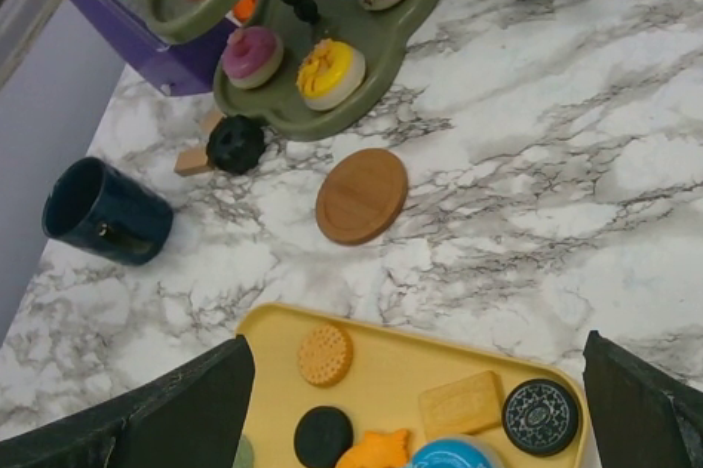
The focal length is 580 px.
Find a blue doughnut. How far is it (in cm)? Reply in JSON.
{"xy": [460, 462], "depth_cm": 34.2}
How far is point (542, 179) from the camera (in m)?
0.426
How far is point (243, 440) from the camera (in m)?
0.457
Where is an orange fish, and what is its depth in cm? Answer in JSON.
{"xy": [365, 467], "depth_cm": 38.7}
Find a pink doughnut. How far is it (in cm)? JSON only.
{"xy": [252, 52], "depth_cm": 60.4}
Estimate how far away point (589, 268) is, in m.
0.384
